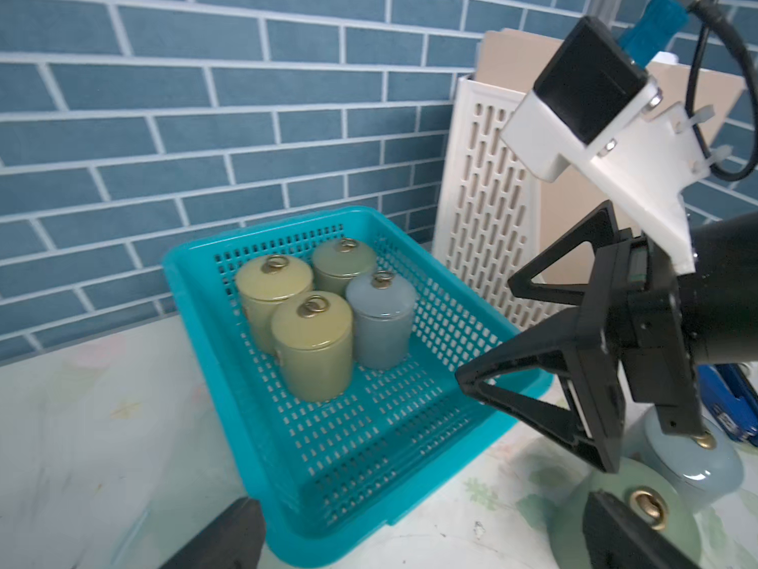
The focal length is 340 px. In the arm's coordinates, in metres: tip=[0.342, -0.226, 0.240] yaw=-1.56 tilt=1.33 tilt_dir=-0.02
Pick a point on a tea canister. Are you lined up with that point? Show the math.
Tea canister: pixel (314, 318)
Spot straight below the gripper: below the image
Error right in the image: about -0.089 m
Error up in the image: about 0.206 m
Image right, in the arm's axes = (cos(yaw), sin(yaw)) = (cos(-1.56), sin(-1.56)) = (0.011, -1.000)
Image up, in the arm's axes = (-sin(yaw), cos(yaw)) = (1.000, 0.011)
Move = error right * image right + error up * image up = -0.089 * (0.011, -1.000) + 0.206 * (1.000, 0.011) = (0.205, 0.091) m
New position = tip + move = (0.342, -0.226) + (0.205, 0.091) = (0.547, -0.135) m
Distance to move = sqrt(0.205^2 + 0.091^2) = 0.224 m
Lined up (within 0.02 m)? 0.224 >= 0.02, so no
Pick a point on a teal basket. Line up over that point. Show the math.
Teal basket: pixel (341, 463)
Spot straight below the gripper: below the image
Error right in the image: about -0.049 m
Error up in the image: about 0.121 m
Image right, in the arm's axes = (cos(yaw), sin(yaw)) = (cos(-1.56), sin(-1.56)) = (0.011, -1.000)
Image up, in the arm's axes = (-sin(yaw), cos(yaw)) = (1.000, 0.011)
Move = error right * image right + error up * image up = -0.049 * (0.011, -1.000) + 0.121 * (1.000, 0.011) = (0.120, 0.050) m
New position = tip + move = (0.342, -0.226) + (0.120, 0.050) = (0.462, -0.176) m
Distance to move = sqrt(0.120^2 + 0.050^2) = 0.130 m
Already lined up (within 0.02 m)? 0.130 >= 0.02, so no
